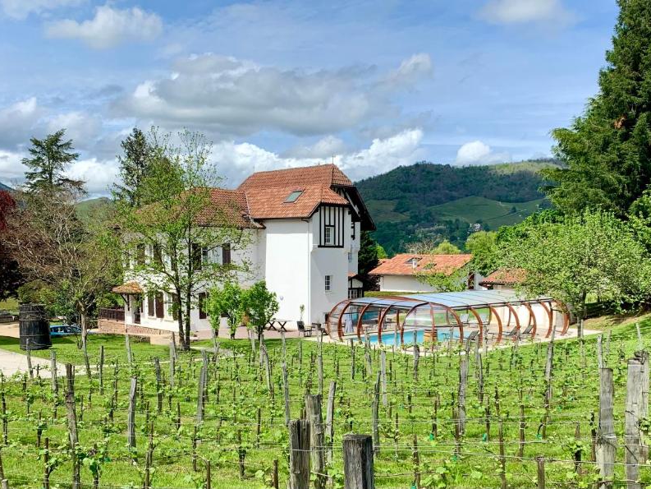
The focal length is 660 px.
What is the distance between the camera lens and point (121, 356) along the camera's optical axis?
22.2m

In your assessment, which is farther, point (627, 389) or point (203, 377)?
point (203, 377)

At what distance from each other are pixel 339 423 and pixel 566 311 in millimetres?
20267

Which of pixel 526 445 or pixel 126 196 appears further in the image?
pixel 126 196

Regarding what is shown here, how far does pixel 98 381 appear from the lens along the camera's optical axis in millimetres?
16677

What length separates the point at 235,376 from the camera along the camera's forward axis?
17.6 m

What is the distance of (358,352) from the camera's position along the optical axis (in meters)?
23.9

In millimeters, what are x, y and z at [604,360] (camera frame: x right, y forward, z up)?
(6916, 16119, -2869)

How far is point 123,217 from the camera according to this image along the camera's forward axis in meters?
26.6

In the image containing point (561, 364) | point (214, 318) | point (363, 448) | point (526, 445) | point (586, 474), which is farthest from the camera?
point (214, 318)

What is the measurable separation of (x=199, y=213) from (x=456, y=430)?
19.1m

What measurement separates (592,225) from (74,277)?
1033 inches

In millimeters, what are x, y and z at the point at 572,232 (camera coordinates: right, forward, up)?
(10133, 26699, 471)

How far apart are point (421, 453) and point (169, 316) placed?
28.0 meters

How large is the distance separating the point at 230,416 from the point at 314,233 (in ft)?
76.3

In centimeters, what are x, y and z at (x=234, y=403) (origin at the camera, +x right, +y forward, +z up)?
(-178, 1286, -310)

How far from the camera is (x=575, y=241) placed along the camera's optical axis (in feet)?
85.5

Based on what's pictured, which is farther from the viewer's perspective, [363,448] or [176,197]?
[176,197]

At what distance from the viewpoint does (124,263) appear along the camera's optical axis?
103ft

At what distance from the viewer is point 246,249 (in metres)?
36.5

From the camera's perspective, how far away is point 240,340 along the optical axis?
30.8m

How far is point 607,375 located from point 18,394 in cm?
1283

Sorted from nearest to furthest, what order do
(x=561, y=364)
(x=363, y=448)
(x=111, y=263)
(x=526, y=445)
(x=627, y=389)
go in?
1. (x=363, y=448)
2. (x=627, y=389)
3. (x=526, y=445)
4. (x=561, y=364)
5. (x=111, y=263)
